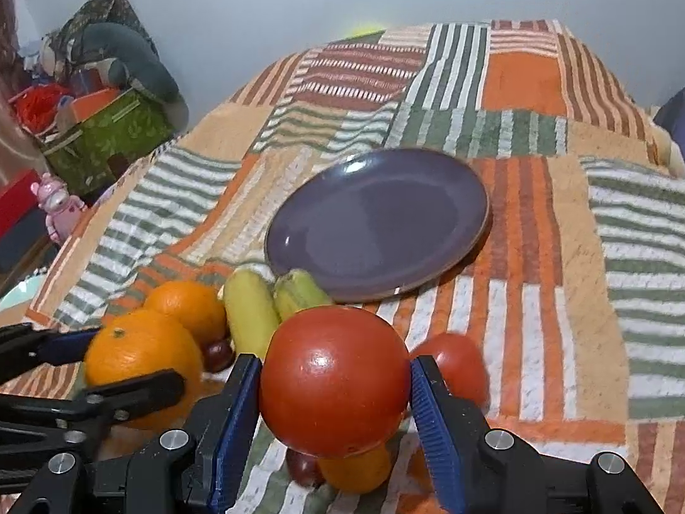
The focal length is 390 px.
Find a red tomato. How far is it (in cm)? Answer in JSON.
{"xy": [335, 378], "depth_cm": 9.9}
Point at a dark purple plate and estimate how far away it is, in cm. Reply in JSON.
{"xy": [380, 222], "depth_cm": 32.8}
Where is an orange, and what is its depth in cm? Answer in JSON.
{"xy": [194, 304], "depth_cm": 25.1}
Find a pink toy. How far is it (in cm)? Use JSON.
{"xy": [62, 207], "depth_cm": 84.3}
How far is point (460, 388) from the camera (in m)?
0.166
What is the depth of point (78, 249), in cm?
41.1
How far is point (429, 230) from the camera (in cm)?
30.0
